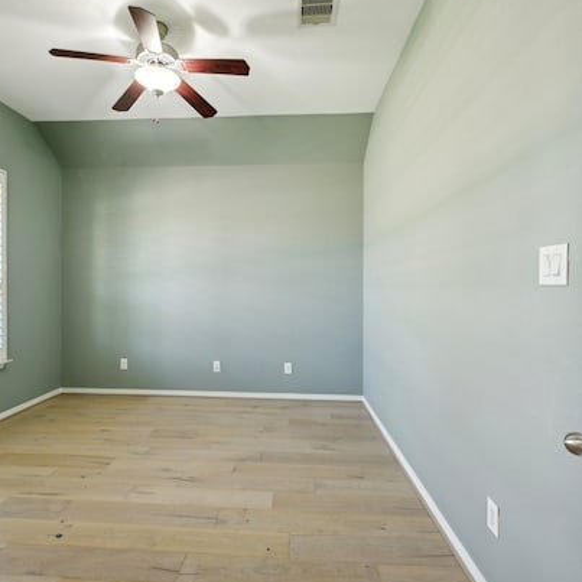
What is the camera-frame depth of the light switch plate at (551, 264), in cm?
106.2
